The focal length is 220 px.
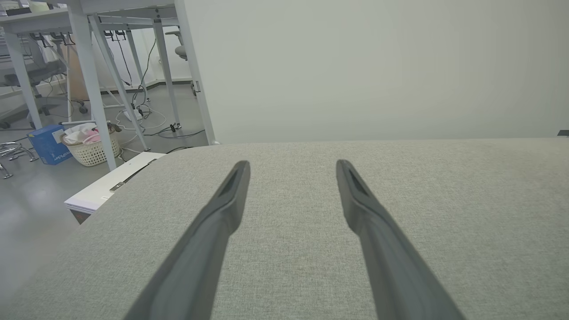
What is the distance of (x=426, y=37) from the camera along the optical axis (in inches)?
21.69

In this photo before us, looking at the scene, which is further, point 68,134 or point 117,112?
point 117,112

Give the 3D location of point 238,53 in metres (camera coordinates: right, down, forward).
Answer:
(-0.135, -0.290, 0.626)

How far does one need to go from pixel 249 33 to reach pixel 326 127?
362 mm

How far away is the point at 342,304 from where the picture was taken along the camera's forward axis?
194mm

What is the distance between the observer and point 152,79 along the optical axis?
287.0cm

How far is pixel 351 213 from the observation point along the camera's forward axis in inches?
3.38

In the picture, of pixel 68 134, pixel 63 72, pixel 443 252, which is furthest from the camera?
pixel 63 72

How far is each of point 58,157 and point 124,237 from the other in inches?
61.72

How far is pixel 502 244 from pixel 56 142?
6.353ft

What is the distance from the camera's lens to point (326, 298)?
200 mm

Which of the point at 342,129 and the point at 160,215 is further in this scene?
the point at 342,129

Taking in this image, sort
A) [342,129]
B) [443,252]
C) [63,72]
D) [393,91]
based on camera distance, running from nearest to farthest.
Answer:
[443,252] < [393,91] < [342,129] < [63,72]

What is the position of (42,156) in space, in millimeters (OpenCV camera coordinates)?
(-1496, 27, 1260)

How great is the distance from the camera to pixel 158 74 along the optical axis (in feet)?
9.479

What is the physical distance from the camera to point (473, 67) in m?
0.572

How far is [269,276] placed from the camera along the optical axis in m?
0.220

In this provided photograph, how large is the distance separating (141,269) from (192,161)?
238 mm

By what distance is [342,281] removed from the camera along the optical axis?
0.211m

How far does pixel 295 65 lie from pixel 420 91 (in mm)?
369

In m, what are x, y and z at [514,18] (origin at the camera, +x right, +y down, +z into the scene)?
(0.576, -0.337, 0.502)

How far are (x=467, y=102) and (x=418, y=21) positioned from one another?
0.287 m

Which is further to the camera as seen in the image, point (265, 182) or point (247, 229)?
point (265, 182)
